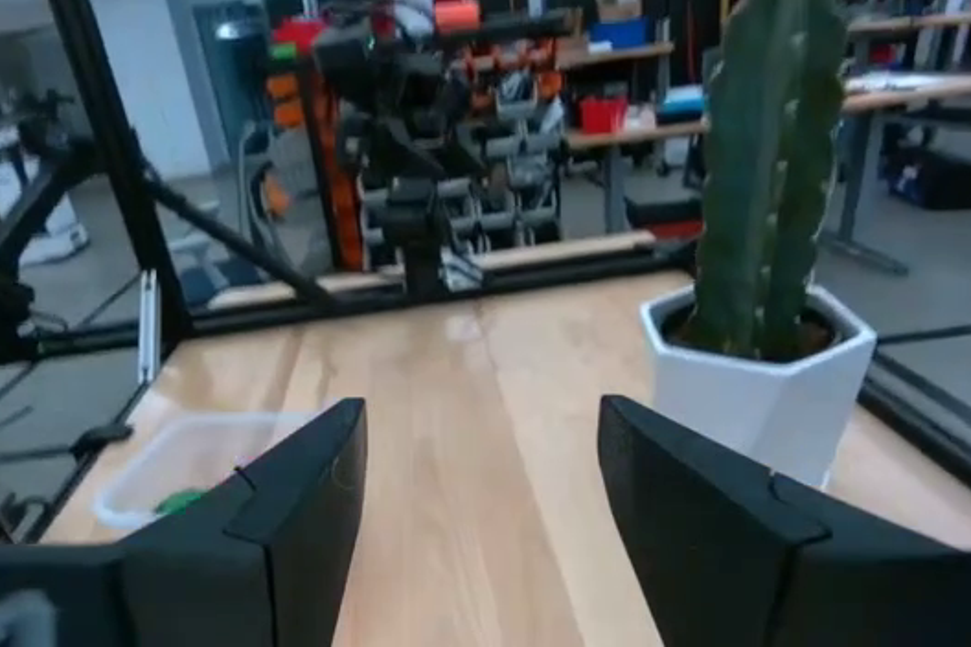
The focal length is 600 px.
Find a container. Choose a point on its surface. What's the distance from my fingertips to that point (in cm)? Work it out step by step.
Where the fingertips would meet: pixel (480, 420), depth: about 10.9 cm
Container: pixel (206, 443), depth: about 48.1 cm
Forward = object depth - fingertip depth = 48.1 - 10.9 = 37.2 cm
Right of the fingertips: about -18.6 cm
Down from the fingertips: about 8.3 cm
Straight-line distance = sqrt(forward^2 + right^2 + down^2) = sqrt(37.2^2 + (-18.6)^2 + 8.3^2) = 42.4 cm
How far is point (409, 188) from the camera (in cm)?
77.7
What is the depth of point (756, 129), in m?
0.33
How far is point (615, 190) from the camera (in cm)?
268.5
